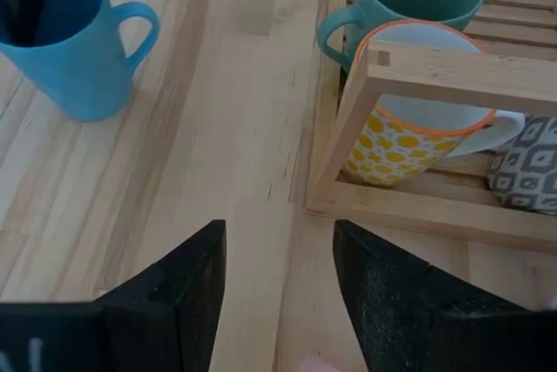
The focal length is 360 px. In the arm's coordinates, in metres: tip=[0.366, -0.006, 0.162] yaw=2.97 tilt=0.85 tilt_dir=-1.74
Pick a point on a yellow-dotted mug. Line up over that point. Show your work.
Yellow-dotted mug: at (420, 131)
Going straight down, the gripper lands at: (269, 316)
Gap right in the picture ≈ 0.080 m
Gap up in the picture ≈ 0.078 m
Picture right, in the arm's axes = (cos(yaw), sin(yaw)) = (cos(2.97), sin(2.97)) = (-0.985, 0.171)
Picture up, in the arm's axes = (-sin(yaw), cos(yaw)) = (-0.171, -0.985)
Move = gap right × picture right + gap up × picture up = 0.080 × (-0.985, 0.171) + 0.078 × (-0.171, -0.985) = (-0.092, -0.063) m
New position = tip + move = (0.366, -0.006) + (-0.092, -0.063) = (0.274, -0.069) m
Distance to move = √((-0.092)² + (-0.063)²) = 0.112 m
Lined up before the move (within 0.02 m)? 0.112 ≥ 0.02, so no
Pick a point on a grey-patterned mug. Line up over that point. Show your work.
Grey-patterned mug: at (544, 170)
Going straight down, the gripper lands at: (269, 316)
Gap right in the picture ≈ 0.179 m
Gap up in the picture ≈ 0.078 m
Picture right, in the arm's axes = (cos(yaw), sin(yaw)) = (cos(2.97), sin(2.97)) = (-0.985, 0.171)
Picture up, in the arm's axes = (-sin(yaw), cos(yaw)) = (-0.171, -0.985)
Move = gap right × picture right + gap up × picture up = 0.179 × (-0.985, 0.171) + 0.078 × (-0.171, -0.985) = (-0.190, -0.046) m
New position = tip + move = (0.366, -0.006) + (-0.190, -0.046) = (0.176, -0.052) m
Distance to move = √((-0.190)² + (-0.046)²) = 0.195 m
Lined up before the move (within 0.02 m)? 0.195 ≥ 0.02, so no
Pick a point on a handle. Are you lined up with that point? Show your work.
Handle: at (133, 9)
Going straight down, the gripper lands at: (269, 316)
Gap right in the picture ≈ -0.100 m
Gap up in the picture ≈ 0.203 m
Picture right, in the arm's axes = (cos(yaw), sin(yaw)) = (cos(2.97), sin(2.97)) = (-0.985, 0.171)
Picture up, in the arm's axes = (-sin(yaw), cos(yaw)) = (-0.171, -0.985)
Move = gap right × picture right + gap up × picture up = -0.100 × (-0.985, 0.171) + 0.203 × (-0.171, -0.985) = (0.064, -0.217) m
New position = tip + move = (0.366, -0.006) + (0.064, -0.217) = (0.430, -0.223) m
Distance to move = √(0.064² + (-0.217)²) = 0.226 m
Lined up (within 0.02 m)? 0.226 ≥ 0.02, so no
